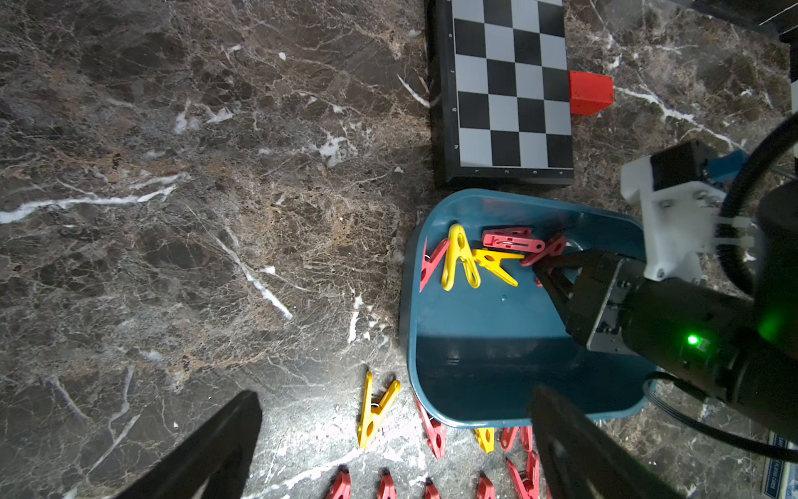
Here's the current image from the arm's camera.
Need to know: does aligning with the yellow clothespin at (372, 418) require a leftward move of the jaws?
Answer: Yes.
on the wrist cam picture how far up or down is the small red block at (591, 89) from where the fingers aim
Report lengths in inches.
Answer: Up by 4 inches.
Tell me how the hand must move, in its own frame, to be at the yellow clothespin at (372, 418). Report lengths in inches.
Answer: Left by 1 inch, down by 6 inches and forward by 3 inches.
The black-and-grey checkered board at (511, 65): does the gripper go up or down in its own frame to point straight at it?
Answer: Up.
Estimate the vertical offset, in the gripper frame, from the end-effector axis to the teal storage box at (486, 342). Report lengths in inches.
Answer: The up/down offset of the teal storage box at (486, 342) from the tool axis, in the tool frame, is 5 inches down.
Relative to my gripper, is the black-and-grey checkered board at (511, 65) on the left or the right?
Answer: Right.
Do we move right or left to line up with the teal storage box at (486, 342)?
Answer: Right.
